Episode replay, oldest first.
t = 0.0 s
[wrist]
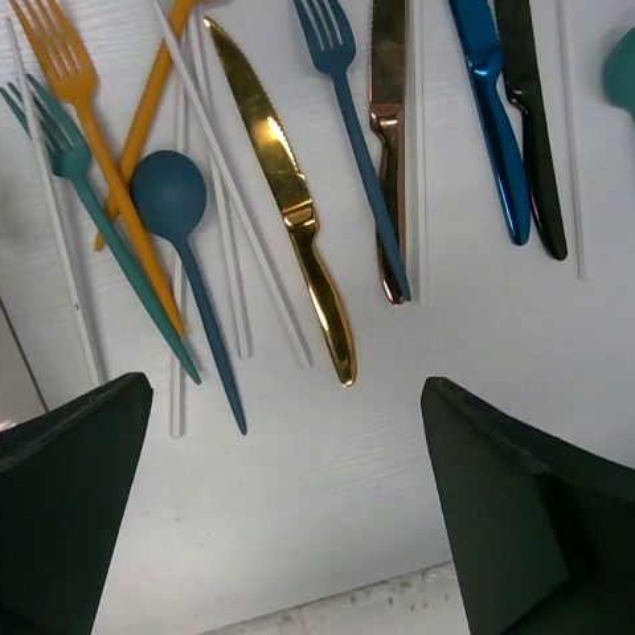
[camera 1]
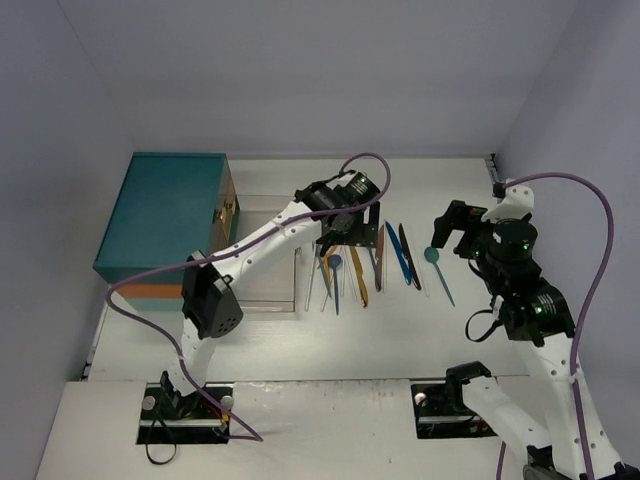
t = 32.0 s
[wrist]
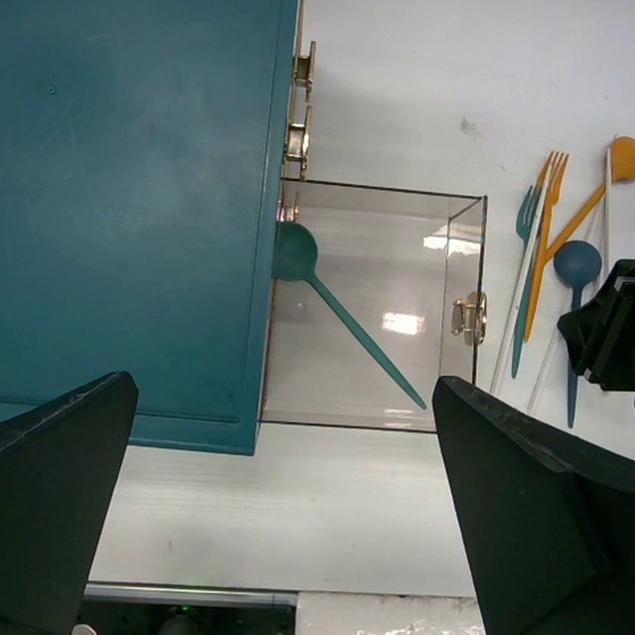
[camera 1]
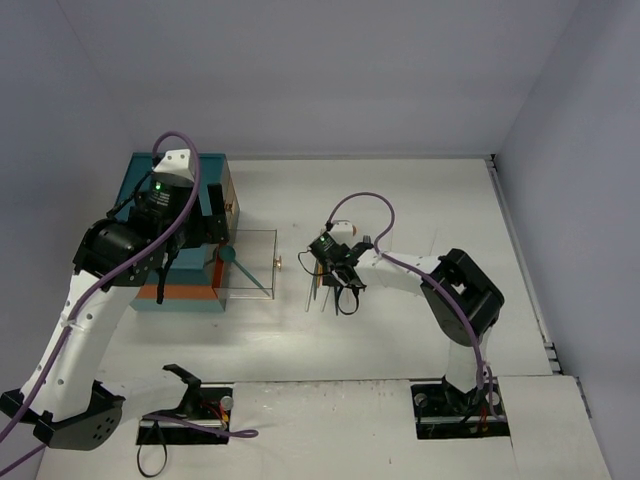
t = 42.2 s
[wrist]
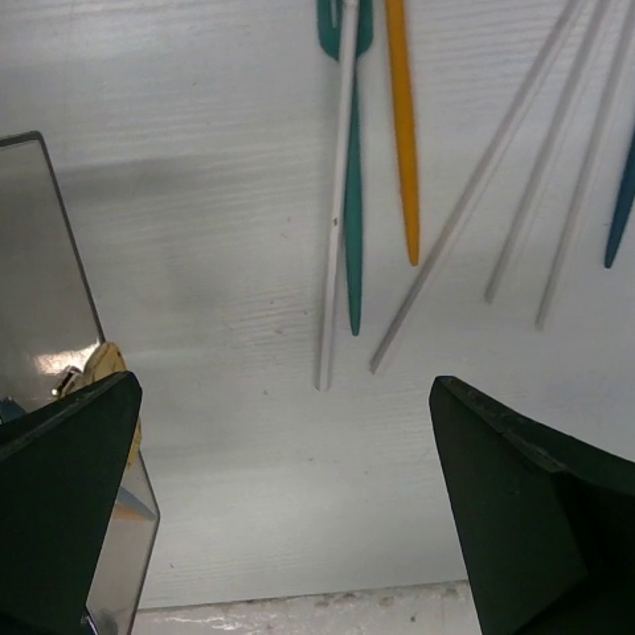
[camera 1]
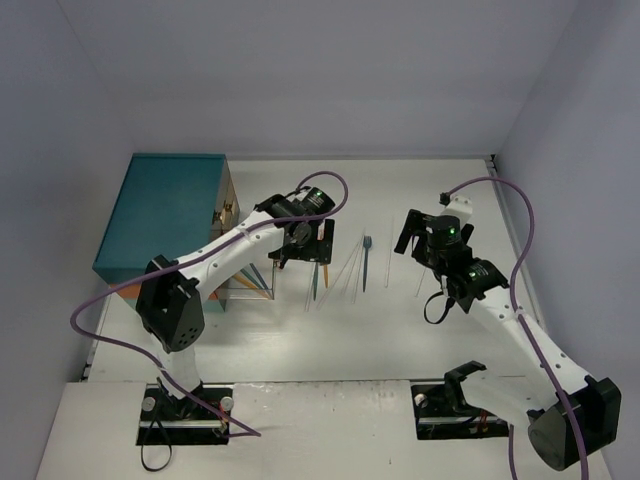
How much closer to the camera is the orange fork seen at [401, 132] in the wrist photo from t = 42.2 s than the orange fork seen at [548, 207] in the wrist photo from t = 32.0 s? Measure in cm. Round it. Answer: 26 cm.
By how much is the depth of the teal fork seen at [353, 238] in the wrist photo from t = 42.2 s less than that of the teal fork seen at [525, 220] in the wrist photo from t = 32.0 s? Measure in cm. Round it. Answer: 24 cm.
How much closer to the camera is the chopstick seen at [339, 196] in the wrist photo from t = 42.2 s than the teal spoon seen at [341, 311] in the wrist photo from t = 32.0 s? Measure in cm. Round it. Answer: 23 cm.
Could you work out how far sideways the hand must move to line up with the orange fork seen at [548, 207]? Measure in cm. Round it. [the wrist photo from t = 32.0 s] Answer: Right by 24 cm.
